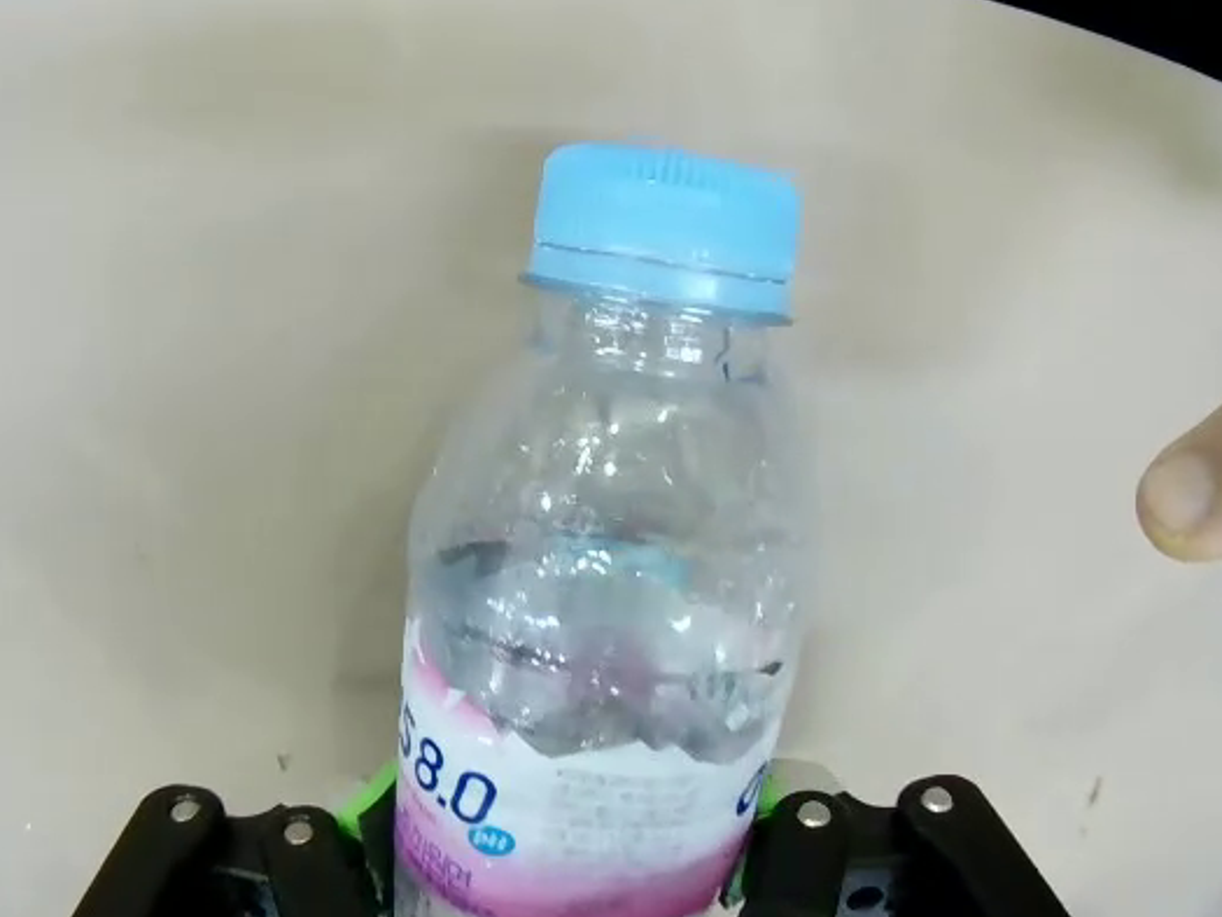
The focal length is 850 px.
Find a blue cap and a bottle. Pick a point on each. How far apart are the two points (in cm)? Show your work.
Blue cap: at (651, 225), depth ≈ 9.0 cm
Bottle: at (600, 652), depth ≈ 9.3 cm
Offset in the image plane ≈ 4.8 cm
Depth offset = 9.3 − 9.0 = 0.3 cm
Distance = √(offset in the image plane² + depth offset²) = √(4.8² + 0.3²) = 4.8 cm
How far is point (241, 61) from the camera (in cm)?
11.7
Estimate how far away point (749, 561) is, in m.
0.097
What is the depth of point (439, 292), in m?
0.129
